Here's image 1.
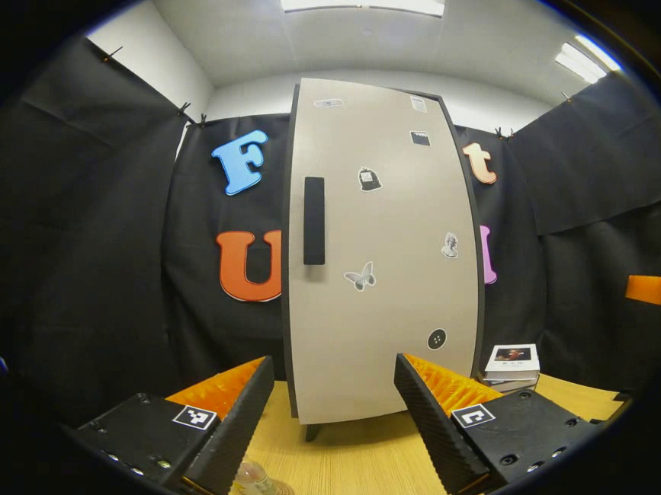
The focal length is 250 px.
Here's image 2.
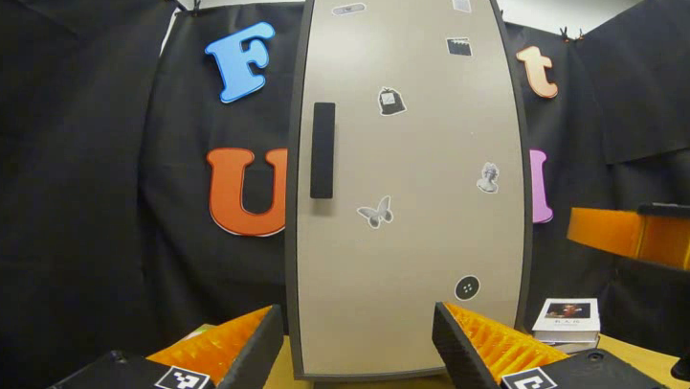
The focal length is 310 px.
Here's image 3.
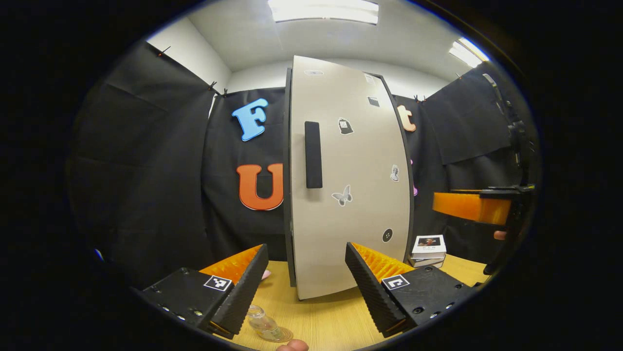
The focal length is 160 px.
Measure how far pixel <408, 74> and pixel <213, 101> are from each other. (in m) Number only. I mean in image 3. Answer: 1.955
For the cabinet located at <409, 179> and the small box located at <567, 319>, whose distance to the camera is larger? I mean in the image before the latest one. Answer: small box
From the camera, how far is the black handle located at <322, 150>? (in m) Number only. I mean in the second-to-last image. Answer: 0.393
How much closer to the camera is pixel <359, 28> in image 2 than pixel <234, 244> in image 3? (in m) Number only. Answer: 0.336
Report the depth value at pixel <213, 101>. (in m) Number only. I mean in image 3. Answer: 0.826
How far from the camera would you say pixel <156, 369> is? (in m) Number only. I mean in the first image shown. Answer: 0.615
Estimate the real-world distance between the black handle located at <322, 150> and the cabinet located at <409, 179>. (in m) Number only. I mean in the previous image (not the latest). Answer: 0.124
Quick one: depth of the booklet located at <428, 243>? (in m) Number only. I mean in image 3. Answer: 0.488
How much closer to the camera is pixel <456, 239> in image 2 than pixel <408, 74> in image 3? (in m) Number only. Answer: 0.723
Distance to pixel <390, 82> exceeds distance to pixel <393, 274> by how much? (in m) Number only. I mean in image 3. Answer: 1.069
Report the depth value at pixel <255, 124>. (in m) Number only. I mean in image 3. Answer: 0.861
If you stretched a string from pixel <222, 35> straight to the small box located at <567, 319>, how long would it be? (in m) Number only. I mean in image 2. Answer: 1.365
